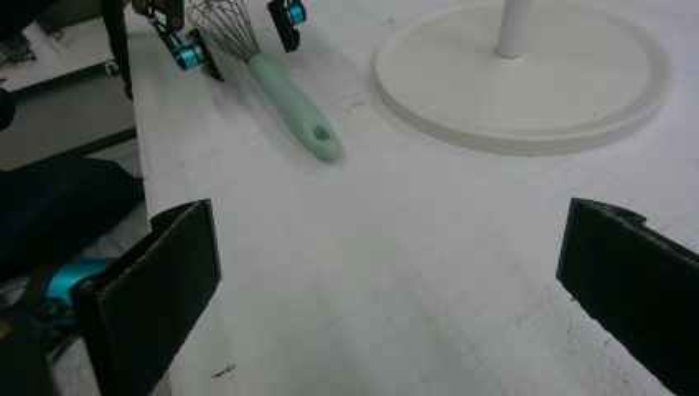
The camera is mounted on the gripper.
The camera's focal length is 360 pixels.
Determine whether the mint-green handle @ x=304, y=119 is narrower than 1 cm.
Answer:
No
What's the depth of the mint-green handle @ x=304, y=119 in this frame? Round it. Tell me briefly.
Answer:
The depth is 23 cm.
